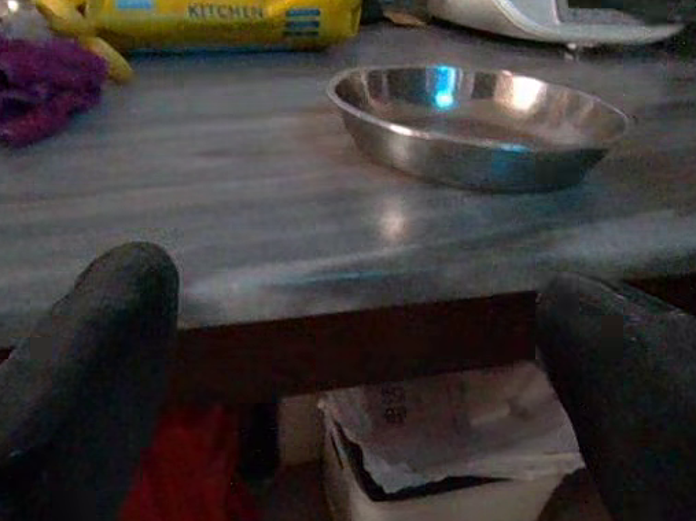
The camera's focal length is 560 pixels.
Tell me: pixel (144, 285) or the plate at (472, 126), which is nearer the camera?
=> pixel (144, 285)
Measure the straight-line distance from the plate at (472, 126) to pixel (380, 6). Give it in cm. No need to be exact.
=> approximately 46 centimetres
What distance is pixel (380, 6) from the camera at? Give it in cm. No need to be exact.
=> approximately 71 centimetres
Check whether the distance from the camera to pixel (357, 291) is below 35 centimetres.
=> yes
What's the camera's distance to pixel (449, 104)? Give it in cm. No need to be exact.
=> approximately 34 centimetres
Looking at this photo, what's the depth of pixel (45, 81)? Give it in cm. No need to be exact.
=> approximately 29 centimetres
